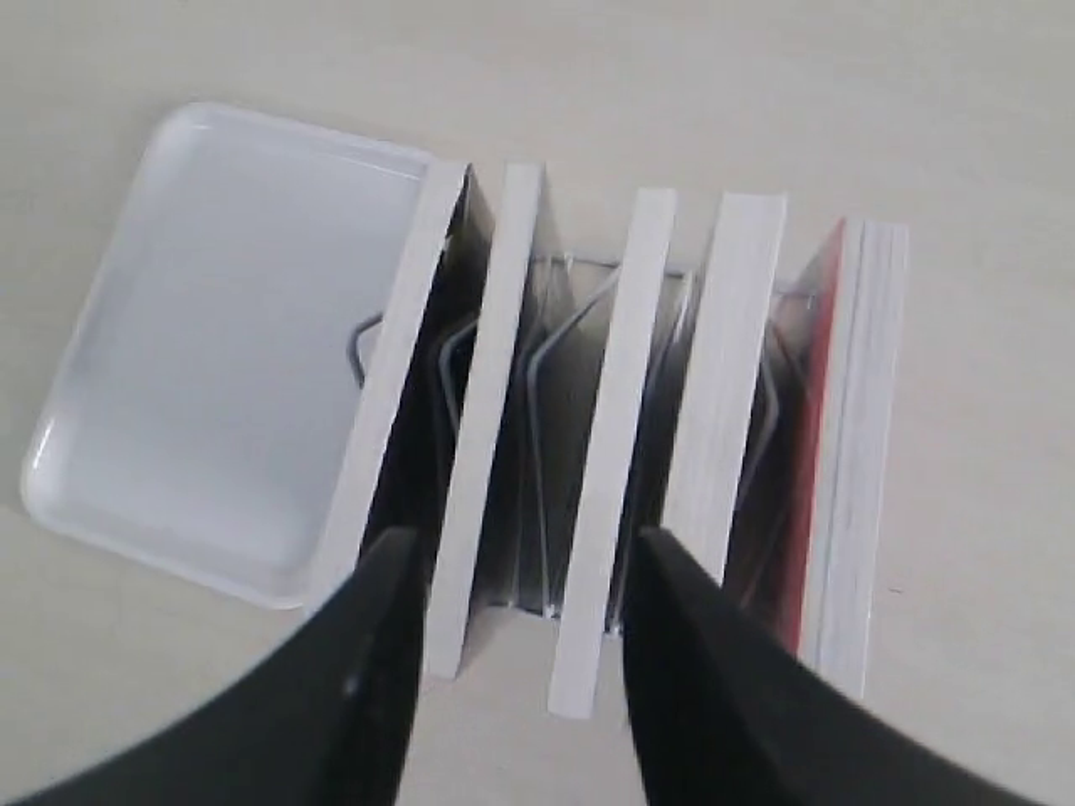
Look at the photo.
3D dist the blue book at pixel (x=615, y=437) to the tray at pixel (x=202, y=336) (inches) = 13
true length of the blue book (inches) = 6
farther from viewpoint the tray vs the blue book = tray
